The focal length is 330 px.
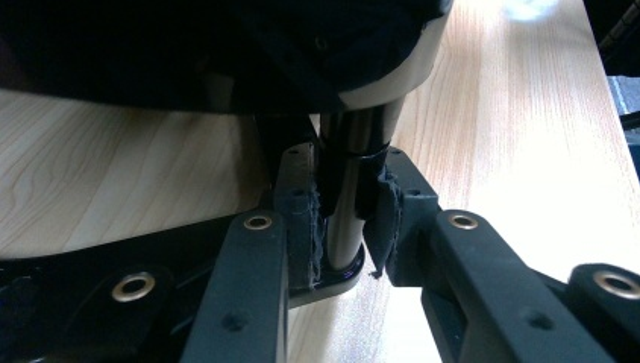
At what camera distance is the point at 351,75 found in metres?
0.060

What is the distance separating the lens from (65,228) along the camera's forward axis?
13.8cm

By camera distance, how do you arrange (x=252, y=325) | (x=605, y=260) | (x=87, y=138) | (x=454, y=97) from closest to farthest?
(x=252, y=325), (x=605, y=260), (x=87, y=138), (x=454, y=97)

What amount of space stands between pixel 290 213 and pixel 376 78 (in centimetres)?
3.8

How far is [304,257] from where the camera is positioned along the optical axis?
0.086 m

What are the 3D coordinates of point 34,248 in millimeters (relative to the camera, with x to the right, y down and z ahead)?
(-116, 27, 132)

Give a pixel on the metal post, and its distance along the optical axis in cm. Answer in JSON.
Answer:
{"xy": [343, 196], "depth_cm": 9.3}

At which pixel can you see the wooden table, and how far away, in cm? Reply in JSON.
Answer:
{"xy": [514, 135], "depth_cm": 18.3}

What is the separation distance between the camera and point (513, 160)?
0.173m

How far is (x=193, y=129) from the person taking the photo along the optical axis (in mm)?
174

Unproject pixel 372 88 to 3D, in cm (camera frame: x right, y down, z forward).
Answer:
(1.0, -1.8, 6.3)

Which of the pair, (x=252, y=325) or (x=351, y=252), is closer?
(x=252, y=325)

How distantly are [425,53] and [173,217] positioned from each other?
0.123 m

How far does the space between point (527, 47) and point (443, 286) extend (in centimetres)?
23.9

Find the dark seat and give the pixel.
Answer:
(226,50)

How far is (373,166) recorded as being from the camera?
0.088 m

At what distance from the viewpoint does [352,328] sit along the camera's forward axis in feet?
0.394

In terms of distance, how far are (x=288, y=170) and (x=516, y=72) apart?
200 mm

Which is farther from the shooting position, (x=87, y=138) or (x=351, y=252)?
(x=87, y=138)

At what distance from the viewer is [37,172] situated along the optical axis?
0.503 ft
